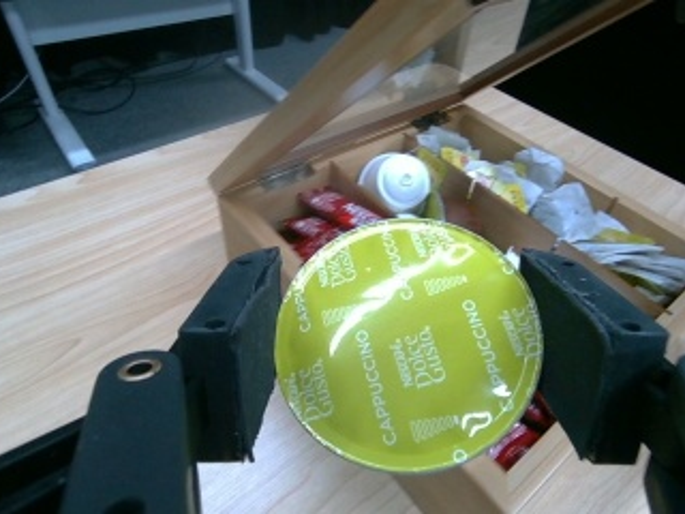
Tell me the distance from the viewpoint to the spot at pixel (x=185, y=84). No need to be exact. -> Seen from the camera, the spot at pixel (x=185, y=84) lies at a depth of 1849 mm.
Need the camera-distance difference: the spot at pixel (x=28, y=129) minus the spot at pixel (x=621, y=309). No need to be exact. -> Compared with the spot at pixel (x=621, y=309), the spot at pixel (x=28, y=129) is farther from the lens by 1492 mm.
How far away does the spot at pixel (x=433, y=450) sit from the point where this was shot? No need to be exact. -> The camera is separated from the spot at pixel (x=433, y=450) by 69 mm.
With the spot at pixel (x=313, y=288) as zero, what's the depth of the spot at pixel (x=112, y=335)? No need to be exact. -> The depth gap between the spot at pixel (x=313, y=288) and the farther spot at pixel (x=112, y=335) is 214 mm.
